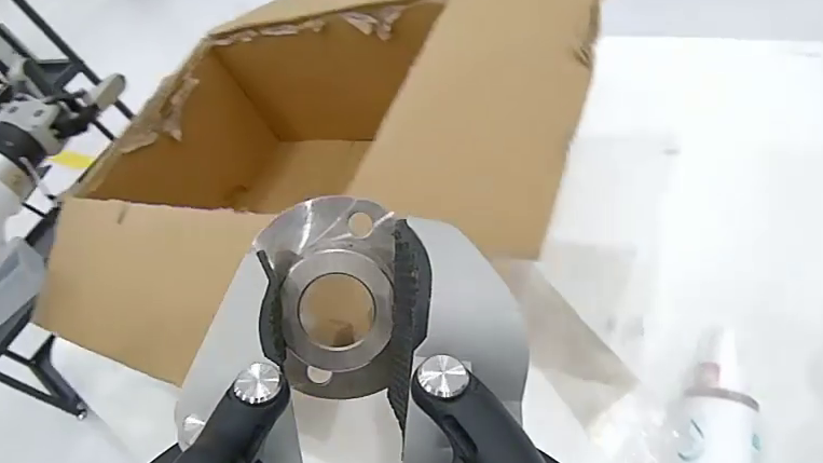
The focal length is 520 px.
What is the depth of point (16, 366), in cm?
172.9
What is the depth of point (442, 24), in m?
0.387
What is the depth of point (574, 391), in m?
0.351
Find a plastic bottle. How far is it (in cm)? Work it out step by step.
Position in the image: (713, 450)
Opposite edges: (670, 448), (757, 454)
Span in the image = √((757 - 670)² + (454 - 448)²) = 87 px
Actual span ≈ 4.3 cm
Depth = focal length · actual span / span in the image = 520 · 4.3 / 87 = 25.7 cm
